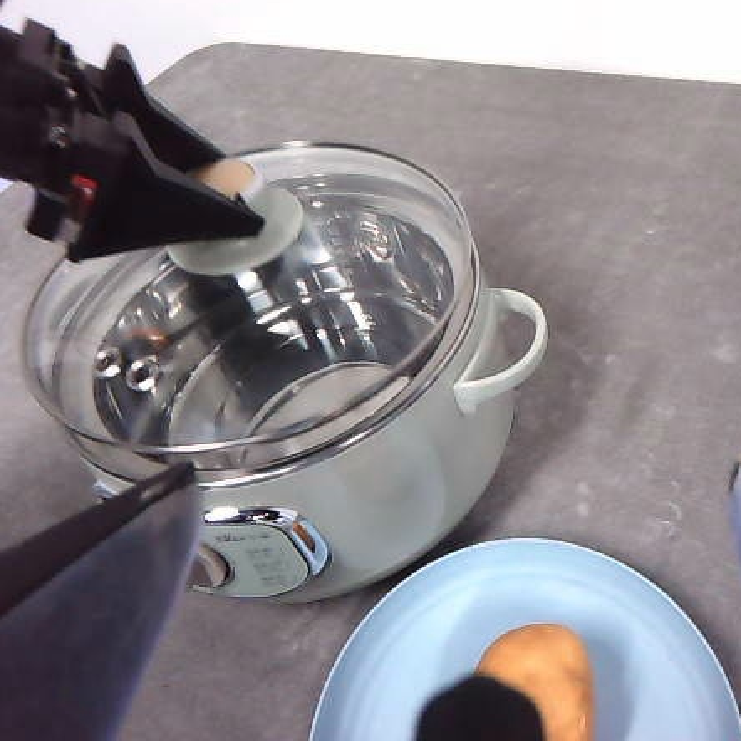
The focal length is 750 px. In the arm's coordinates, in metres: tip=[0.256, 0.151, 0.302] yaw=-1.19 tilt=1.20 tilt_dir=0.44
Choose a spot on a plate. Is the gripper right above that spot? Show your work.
Plate: at (406, 659)
Spot straight below the gripper: below the picture
Offset right in the picture ≈ -0.066 m
Offset up in the picture ≈ 0.096 m
Picture right, in the arm's axes = (cos(yaw), sin(yaw)) = (cos(-1.19), sin(-1.19)) = (0.372, -0.928)
Picture up, in the arm's axes = (-sin(yaw), cos(yaw)) = (0.928, 0.372)
Move = offset right · picture right + offset up · picture up = -0.066 · (0.372, -0.928) + 0.096 · (0.928, 0.372) = (0.065, 0.097) m
Goal = tip + move = (0.256, 0.151) + (0.065, 0.097) = (0.321, 0.248) m
Distance to move = √(0.065² + 0.097²) = 0.117 m
Lined up (within 0.02 m)? 0.117 ≥ 0.02, so no
